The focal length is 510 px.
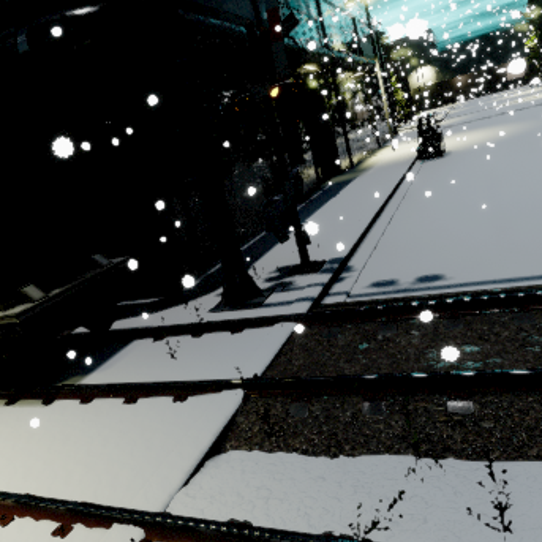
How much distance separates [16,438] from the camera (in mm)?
6354

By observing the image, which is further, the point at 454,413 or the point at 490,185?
the point at 490,185

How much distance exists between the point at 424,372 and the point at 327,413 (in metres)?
1.27

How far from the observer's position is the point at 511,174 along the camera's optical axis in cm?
1759

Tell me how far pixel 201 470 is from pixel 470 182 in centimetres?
1568

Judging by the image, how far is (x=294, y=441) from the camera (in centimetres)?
536

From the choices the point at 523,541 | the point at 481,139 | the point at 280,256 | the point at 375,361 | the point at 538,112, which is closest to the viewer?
the point at 523,541

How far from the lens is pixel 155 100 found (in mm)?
8204

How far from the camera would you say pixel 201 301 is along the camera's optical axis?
10661mm

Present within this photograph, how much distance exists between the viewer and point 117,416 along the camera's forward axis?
251 inches

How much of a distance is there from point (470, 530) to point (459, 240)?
8551 millimetres

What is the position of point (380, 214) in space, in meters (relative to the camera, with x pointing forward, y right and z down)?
(15.98, 3.21, -1.76)

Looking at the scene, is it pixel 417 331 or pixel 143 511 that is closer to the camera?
pixel 143 511

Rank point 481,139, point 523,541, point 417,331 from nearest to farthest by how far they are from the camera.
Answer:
point 523,541, point 417,331, point 481,139

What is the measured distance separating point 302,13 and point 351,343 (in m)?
24.0

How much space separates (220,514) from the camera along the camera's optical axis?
171 inches

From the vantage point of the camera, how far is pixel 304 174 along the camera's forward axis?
72.1ft

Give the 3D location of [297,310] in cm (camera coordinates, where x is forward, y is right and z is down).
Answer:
(859, 39, 65)

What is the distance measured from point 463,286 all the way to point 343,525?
226 inches

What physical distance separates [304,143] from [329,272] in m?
14.3

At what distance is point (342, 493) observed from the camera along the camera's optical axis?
4.36 metres

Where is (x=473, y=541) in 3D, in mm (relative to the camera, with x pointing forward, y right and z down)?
(3681, 1326, 1812)
